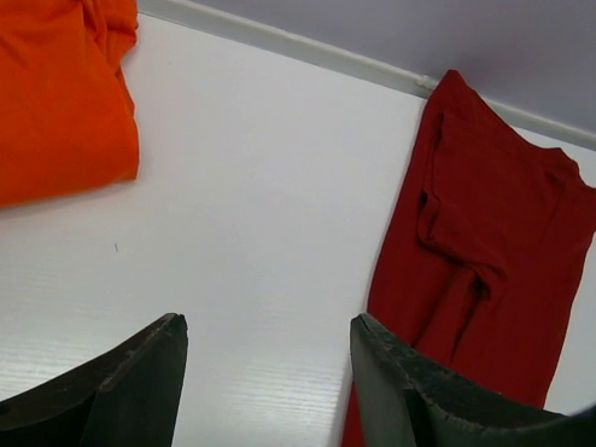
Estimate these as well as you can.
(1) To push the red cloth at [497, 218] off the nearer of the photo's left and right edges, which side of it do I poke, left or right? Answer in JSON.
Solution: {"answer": "left"}
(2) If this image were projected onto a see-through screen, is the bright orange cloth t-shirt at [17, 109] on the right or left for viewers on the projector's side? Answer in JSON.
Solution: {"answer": "left"}
